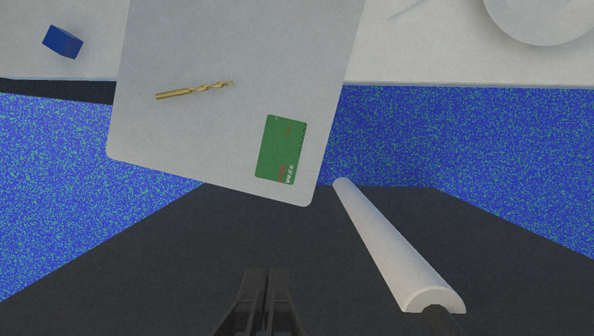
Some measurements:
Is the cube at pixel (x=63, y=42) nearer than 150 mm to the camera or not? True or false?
false
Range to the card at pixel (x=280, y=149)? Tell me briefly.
Measured from the camera, the card at pixel (x=280, y=149) is 394 mm away.
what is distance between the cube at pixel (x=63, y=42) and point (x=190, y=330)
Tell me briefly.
Between the cube at pixel (x=63, y=42) and point (x=190, y=330), the distance is 381 mm.
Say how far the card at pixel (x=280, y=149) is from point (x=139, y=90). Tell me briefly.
Taking depth into account, the card at pixel (x=280, y=149) and point (x=139, y=90) are 199 mm apart.
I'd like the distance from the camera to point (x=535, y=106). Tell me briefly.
The distance between the lens and point (x=535, y=106) is 1227 mm.
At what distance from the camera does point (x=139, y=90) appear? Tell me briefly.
Point (x=139, y=90) is at a depth of 386 mm.
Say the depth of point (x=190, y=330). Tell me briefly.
The camera is separated from point (x=190, y=330) by 361 mm.
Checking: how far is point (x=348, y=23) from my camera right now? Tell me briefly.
In camera coordinates, point (x=348, y=23) has a depth of 372 mm.
